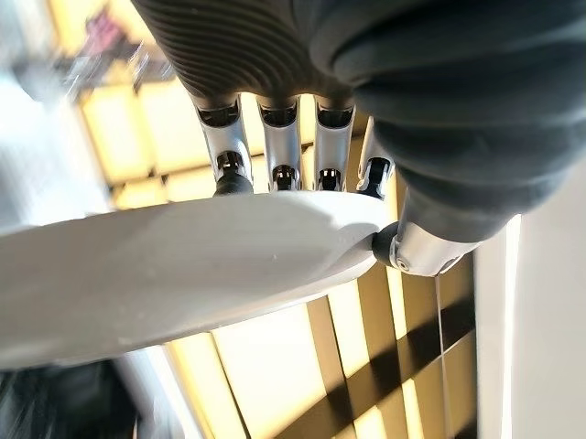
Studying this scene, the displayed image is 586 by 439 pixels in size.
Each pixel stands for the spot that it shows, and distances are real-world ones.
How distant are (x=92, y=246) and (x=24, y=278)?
1.9 centimetres

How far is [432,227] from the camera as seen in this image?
3.18 inches

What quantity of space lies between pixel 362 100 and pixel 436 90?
1.6 cm

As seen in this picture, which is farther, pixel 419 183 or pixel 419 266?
pixel 419 266

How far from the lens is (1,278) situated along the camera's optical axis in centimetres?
7.6

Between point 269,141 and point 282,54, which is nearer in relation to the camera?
point 282,54

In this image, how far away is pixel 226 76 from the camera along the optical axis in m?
0.09

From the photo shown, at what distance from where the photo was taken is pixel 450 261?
95 millimetres

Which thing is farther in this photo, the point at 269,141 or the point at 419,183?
the point at 269,141

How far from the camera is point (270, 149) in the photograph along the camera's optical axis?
14.8 centimetres

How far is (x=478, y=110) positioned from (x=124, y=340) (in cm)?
10.4

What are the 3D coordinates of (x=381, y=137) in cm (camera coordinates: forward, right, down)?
(6.8, 1.9, -2.3)

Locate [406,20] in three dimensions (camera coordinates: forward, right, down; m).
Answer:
(0.046, 0.017, -0.035)

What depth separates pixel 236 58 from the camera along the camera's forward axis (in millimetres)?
79

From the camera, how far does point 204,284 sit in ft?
0.30

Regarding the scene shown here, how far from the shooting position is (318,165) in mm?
161

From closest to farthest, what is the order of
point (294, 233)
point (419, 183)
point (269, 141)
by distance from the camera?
point (419, 183)
point (294, 233)
point (269, 141)

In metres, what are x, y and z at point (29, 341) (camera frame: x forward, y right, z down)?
(0.079, -0.074, 0.029)

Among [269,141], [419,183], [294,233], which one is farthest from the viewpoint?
[269,141]

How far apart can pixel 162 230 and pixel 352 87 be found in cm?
6.5

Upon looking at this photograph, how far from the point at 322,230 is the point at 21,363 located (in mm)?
98

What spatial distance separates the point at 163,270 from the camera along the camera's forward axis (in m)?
0.09
